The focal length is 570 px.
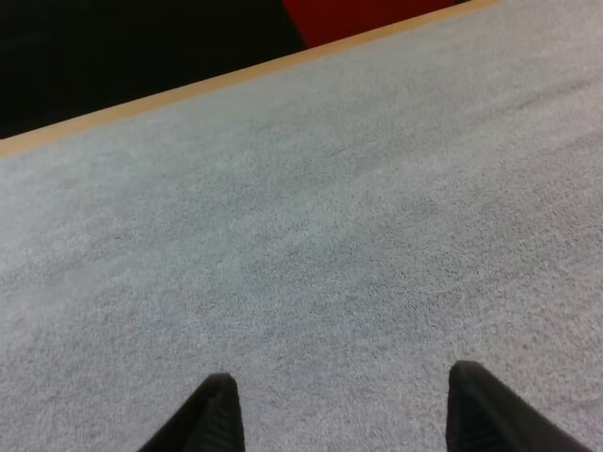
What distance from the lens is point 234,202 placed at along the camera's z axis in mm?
523

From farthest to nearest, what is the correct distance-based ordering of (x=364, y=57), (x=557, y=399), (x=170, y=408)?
1. (x=364, y=57)
2. (x=170, y=408)
3. (x=557, y=399)

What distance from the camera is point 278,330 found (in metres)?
0.409

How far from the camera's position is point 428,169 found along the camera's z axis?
525 mm

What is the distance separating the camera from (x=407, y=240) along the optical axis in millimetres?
461

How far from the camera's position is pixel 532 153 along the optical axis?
0.524 metres

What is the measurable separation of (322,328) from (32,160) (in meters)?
0.398

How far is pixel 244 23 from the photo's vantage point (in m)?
0.987

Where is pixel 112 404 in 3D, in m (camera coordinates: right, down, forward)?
(-0.132, 0.111, 0.380)

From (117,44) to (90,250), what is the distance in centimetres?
55.2

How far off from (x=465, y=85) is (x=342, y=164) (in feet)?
0.608

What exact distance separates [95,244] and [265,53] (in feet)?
2.088

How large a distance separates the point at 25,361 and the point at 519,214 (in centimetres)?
39.3

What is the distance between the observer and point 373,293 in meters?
0.424

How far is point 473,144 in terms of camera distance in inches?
21.48

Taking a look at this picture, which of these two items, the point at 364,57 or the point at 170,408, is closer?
the point at 170,408

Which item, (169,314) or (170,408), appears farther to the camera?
(169,314)

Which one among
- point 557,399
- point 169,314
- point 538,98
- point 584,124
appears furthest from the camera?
point 538,98

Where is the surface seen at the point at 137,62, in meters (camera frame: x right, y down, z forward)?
(-0.292, -0.288, 0.957)

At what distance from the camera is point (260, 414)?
36.2 cm

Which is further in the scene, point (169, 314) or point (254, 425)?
point (169, 314)

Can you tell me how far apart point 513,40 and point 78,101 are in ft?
2.231

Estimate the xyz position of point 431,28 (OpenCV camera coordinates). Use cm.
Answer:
(15.1, -26.7, 74.1)
